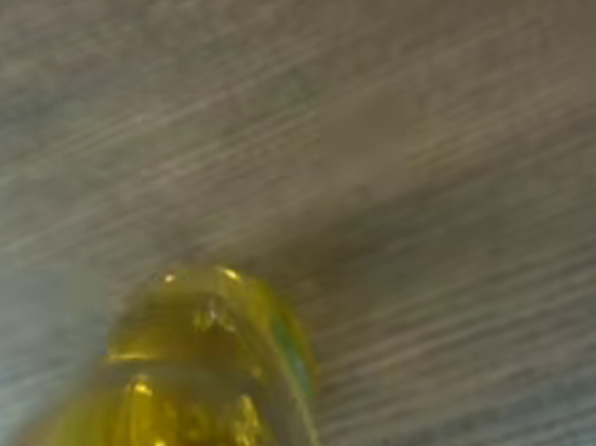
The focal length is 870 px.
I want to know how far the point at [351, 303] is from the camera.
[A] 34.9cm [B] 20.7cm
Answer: B
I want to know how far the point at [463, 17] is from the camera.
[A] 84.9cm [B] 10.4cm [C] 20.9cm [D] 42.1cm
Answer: C
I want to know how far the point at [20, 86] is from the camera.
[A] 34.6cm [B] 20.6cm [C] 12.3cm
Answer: B
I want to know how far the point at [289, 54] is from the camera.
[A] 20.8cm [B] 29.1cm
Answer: A
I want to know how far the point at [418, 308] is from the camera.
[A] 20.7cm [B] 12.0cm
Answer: A
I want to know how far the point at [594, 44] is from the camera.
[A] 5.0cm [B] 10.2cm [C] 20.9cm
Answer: C
